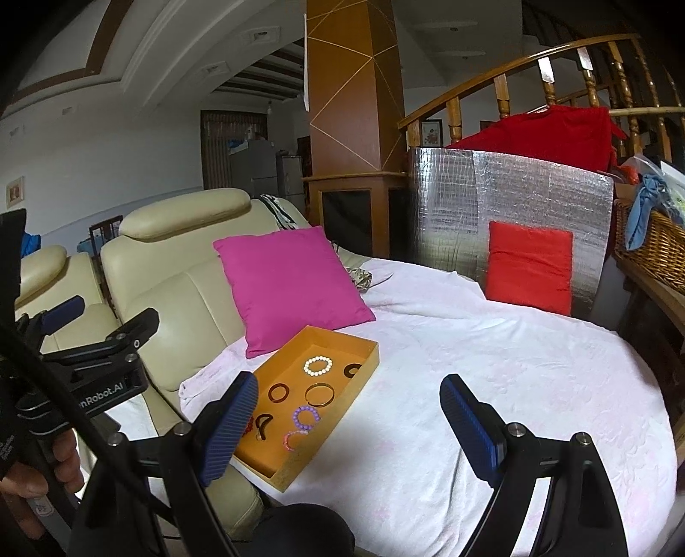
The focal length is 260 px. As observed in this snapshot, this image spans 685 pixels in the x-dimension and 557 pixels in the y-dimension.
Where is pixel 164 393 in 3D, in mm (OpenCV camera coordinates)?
(-536, 270, 603)

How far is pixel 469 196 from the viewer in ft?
3.426

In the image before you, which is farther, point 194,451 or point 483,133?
point 483,133

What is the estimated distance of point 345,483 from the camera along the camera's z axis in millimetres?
349

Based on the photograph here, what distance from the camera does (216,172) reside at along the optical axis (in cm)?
371.9

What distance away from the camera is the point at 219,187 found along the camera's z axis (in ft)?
12.691

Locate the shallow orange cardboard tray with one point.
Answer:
(274, 471)

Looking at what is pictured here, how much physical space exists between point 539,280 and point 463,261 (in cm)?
42.0

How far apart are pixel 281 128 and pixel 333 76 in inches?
179.18

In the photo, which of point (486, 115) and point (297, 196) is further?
point (297, 196)

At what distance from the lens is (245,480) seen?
39.2cm

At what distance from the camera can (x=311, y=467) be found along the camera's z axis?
379 mm

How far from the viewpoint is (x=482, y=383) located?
1.659 feet

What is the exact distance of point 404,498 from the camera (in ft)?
1.024

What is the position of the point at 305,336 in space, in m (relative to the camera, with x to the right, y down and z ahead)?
(-0.106, 0.085, 0.652)

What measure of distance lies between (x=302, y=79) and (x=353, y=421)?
184.20 inches

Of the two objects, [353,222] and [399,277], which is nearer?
[399,277]

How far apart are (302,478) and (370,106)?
1.271 m
